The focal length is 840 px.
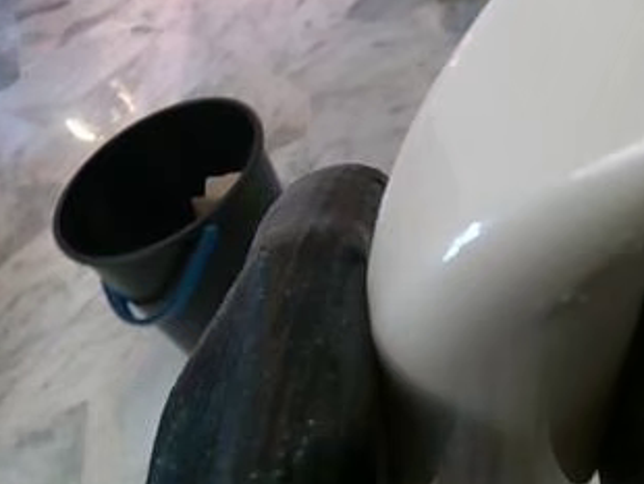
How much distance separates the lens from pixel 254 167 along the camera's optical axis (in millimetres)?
961

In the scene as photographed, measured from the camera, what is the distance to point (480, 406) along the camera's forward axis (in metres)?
0.06

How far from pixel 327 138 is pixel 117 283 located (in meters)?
0.54

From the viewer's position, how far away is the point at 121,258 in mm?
914

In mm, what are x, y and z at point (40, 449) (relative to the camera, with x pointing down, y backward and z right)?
(279, -1168, -378)

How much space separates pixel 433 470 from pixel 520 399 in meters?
0.01

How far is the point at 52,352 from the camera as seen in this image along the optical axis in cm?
130.2

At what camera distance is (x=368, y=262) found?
0.227 feet

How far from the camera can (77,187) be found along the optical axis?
1.07 meters

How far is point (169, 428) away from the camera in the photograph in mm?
66

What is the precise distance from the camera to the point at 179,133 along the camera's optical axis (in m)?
1.13

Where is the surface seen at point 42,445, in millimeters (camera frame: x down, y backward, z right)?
(275, -1173, -377)

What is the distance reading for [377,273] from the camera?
0.215ft

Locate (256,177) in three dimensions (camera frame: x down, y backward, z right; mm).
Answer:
(-75, -971, -74)
